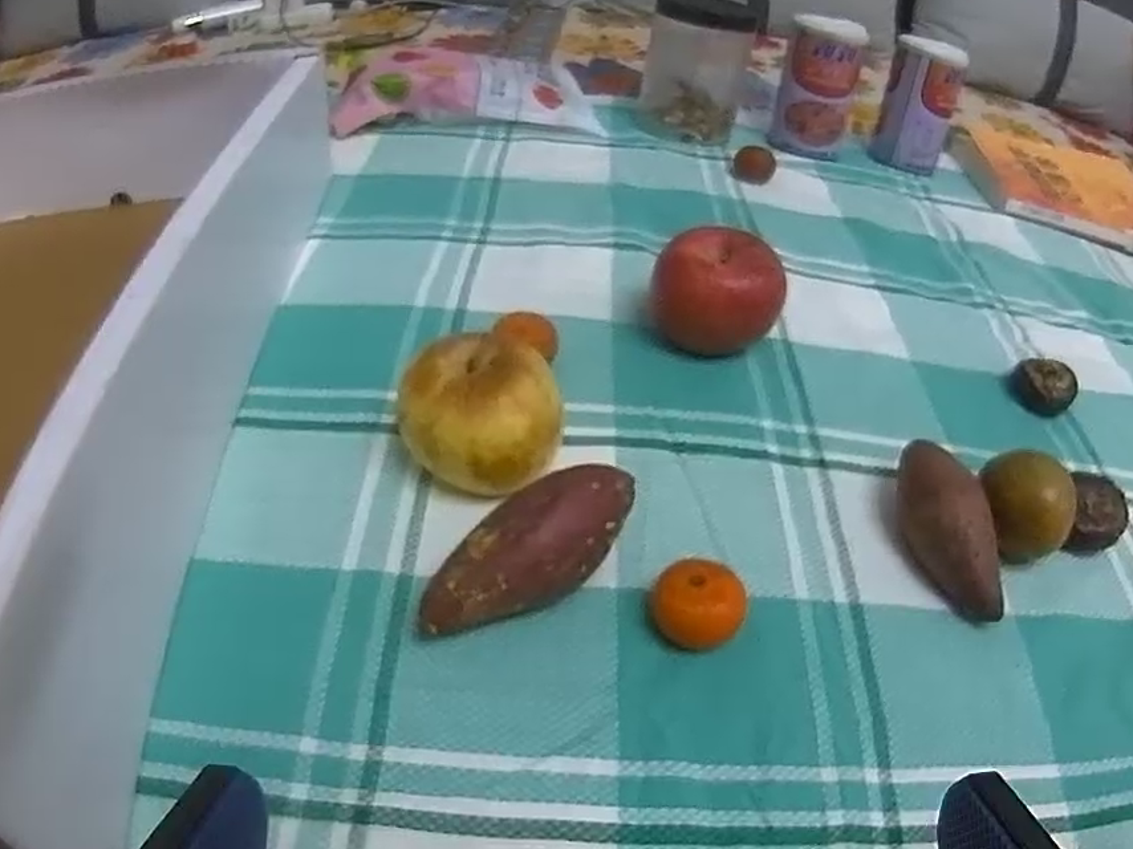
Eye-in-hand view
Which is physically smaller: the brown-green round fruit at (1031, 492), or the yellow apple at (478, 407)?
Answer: The brown-green round fruit
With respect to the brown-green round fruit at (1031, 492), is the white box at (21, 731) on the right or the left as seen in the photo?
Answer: Left
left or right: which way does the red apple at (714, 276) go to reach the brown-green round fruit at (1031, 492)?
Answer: Right
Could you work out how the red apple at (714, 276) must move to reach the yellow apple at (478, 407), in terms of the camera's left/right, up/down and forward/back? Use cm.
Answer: Left 10.0 centimetres, then down 7.7 centimetres, then back 7.7 centimetres
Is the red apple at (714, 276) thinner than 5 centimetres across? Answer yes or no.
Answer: No
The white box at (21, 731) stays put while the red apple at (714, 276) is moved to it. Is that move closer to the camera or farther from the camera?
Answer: Closer
